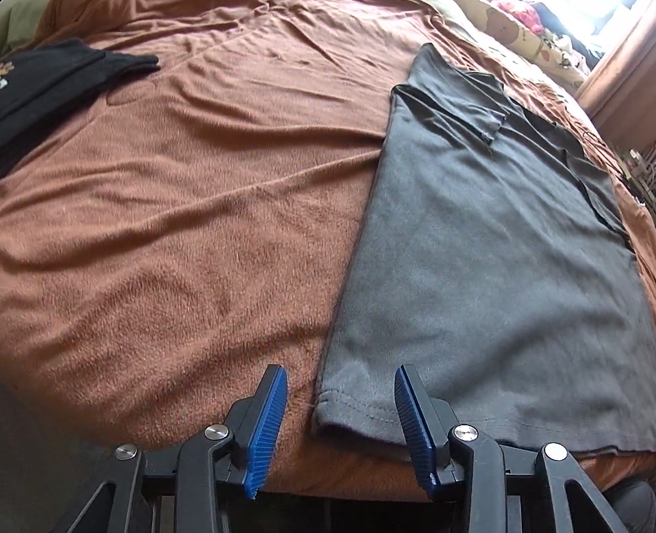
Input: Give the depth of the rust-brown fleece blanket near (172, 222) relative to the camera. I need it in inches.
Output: around 6.7 inches
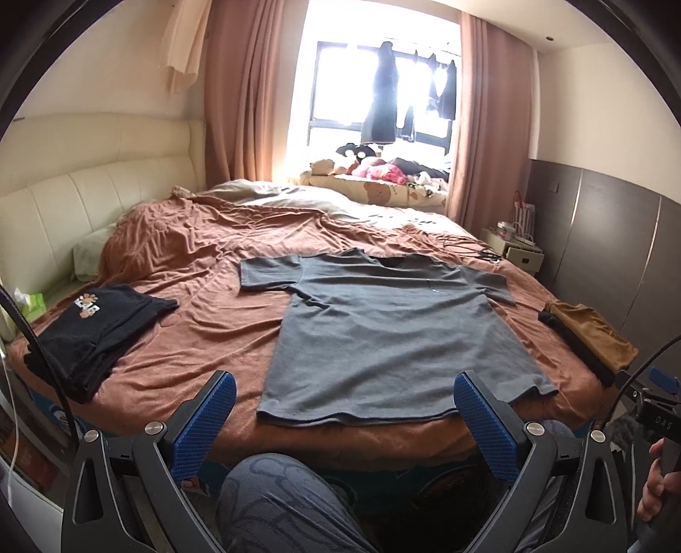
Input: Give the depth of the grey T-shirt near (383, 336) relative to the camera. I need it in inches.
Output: around 19.6 inches
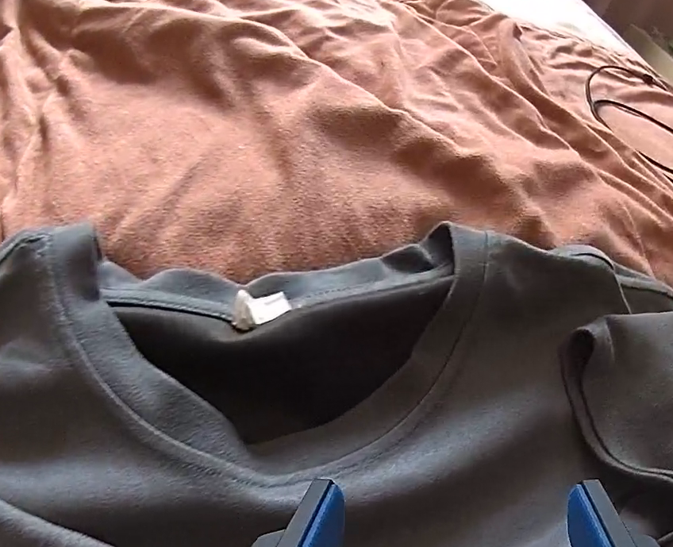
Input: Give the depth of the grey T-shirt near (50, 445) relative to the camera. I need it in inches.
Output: around 5.7 inches
